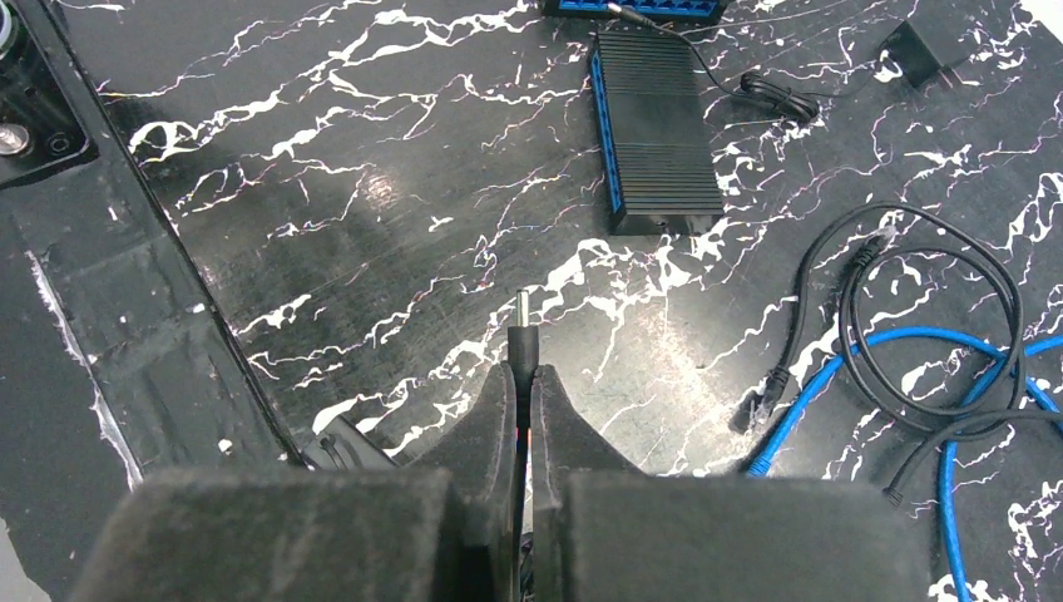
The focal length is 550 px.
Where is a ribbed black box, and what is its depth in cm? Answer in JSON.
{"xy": [666, 200], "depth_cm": 33.3}
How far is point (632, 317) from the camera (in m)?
0.336
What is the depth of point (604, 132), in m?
0.361
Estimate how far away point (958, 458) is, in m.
0.342
